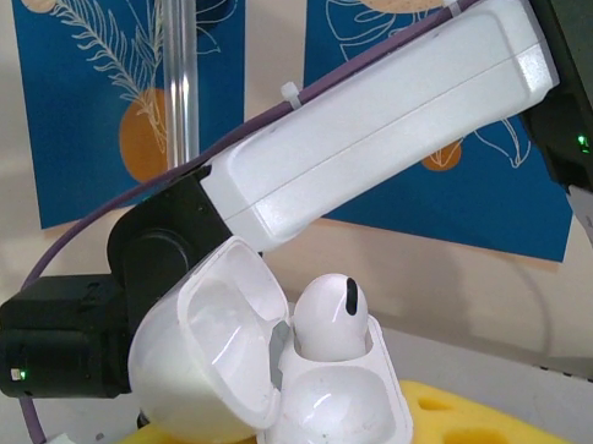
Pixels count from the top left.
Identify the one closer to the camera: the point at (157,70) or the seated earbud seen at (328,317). the seated earbud seen at (328,317)
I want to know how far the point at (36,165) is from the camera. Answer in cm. about 67.6 centimeters
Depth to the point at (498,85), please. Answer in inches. about 8.9 inches
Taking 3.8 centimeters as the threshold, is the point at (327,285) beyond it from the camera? yes
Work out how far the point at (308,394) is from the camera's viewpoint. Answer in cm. about 7.3 centimeters
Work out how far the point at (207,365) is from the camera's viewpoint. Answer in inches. about 2.5 inches
